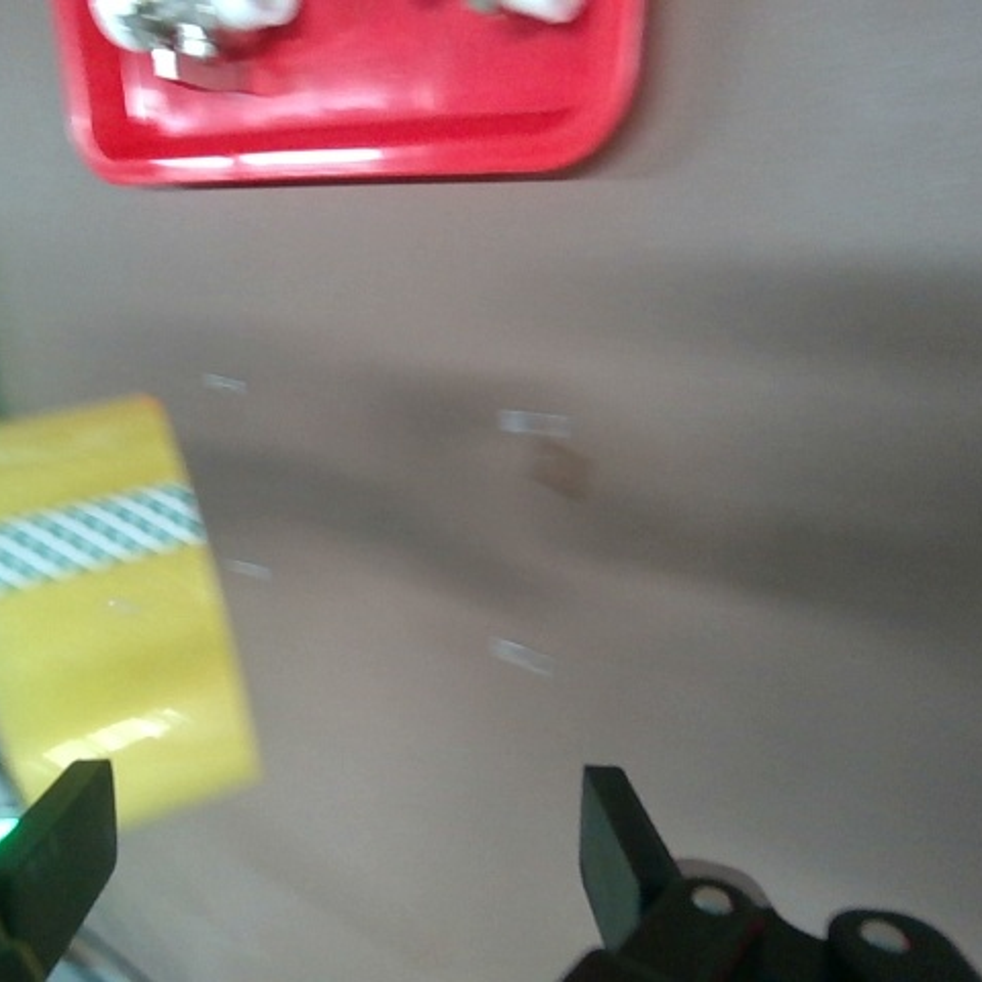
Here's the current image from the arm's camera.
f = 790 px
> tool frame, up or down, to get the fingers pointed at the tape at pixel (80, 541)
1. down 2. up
2
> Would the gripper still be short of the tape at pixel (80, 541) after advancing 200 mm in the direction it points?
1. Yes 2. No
2
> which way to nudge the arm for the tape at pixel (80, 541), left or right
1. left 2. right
1
